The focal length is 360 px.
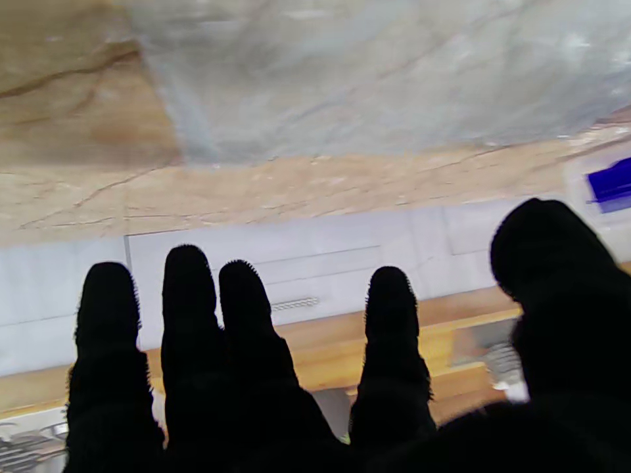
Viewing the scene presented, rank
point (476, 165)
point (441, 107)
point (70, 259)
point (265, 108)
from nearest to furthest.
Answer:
point (265, 108), point (441, 107), point (476, 165), point (70, 259)

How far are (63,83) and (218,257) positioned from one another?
0.294 meters

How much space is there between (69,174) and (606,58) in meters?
0.306

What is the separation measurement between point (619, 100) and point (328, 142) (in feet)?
0.601

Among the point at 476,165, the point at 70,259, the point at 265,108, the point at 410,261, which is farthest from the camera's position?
the point at 410,261

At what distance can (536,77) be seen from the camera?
7.79 inches

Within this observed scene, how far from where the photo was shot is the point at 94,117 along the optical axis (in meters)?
0.163

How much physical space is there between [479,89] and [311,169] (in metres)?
0.118

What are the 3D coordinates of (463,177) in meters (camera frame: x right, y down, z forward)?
(0.137, -0.055, 0.349)

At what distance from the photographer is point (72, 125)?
0.541 feet

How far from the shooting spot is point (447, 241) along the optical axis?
510 millimetres

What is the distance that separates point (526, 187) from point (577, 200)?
0.160 meters

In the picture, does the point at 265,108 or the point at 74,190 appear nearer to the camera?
the point at 265,108

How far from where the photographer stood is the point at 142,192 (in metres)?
0.261

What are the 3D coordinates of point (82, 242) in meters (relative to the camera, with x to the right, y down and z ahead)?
(-0.250, 0.006, 0.361)

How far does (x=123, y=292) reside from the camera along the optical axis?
0.354ft

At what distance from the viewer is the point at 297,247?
1.469ft

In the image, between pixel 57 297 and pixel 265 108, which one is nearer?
pixel 265 108

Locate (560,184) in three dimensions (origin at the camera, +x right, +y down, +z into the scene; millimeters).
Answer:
(271, -58, 427)

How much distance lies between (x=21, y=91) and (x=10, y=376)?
0.340m

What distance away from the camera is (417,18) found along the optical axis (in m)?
0.142

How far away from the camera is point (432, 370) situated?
0.444 metres

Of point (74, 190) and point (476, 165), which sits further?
point (476, 165)
